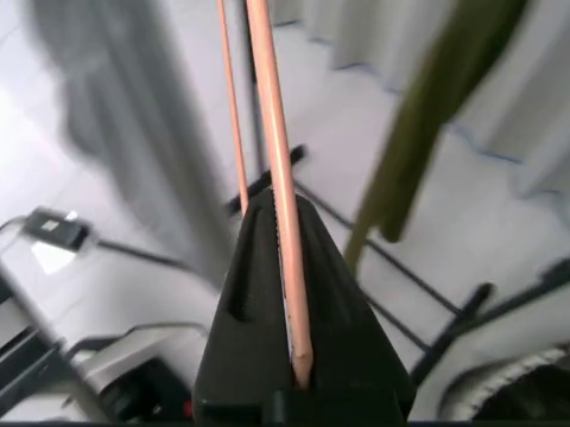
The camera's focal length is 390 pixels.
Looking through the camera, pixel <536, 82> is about 44.2 inches away.
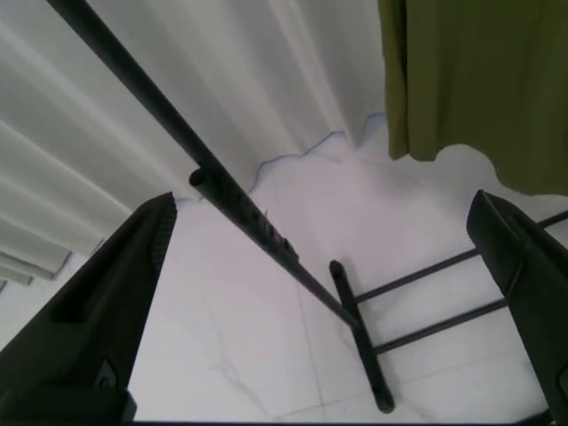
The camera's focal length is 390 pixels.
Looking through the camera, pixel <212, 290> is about 50.6 inches away.
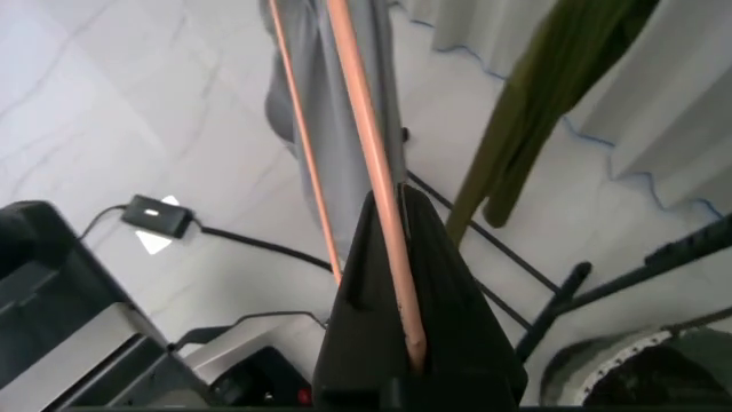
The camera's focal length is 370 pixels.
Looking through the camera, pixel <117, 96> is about 59.7 inches away.
